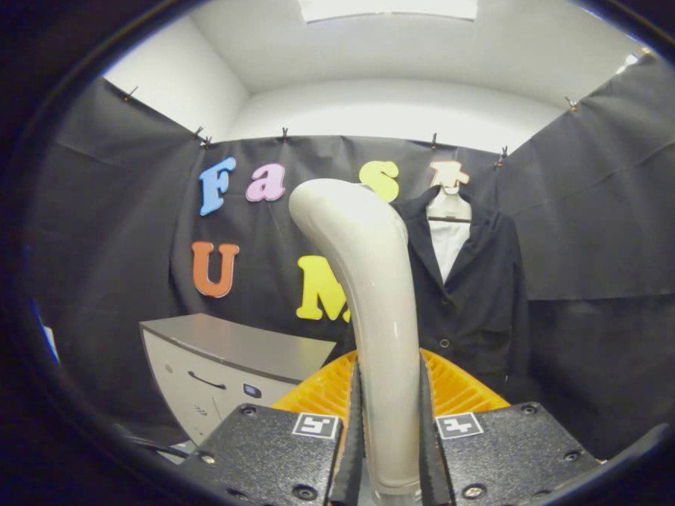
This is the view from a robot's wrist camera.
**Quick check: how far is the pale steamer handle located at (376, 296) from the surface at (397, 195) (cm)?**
It's about 98.7 cm.

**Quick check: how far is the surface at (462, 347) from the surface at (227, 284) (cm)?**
It's about 103.9 cm.

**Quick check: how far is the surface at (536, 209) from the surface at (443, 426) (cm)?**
It's about 95.3 cm.

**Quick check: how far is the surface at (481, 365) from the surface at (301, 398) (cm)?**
It's about 55.7 cm.

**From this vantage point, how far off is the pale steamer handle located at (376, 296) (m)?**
0.114 m from the camera.

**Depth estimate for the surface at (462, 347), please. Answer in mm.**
I'd estimate 472 mm.

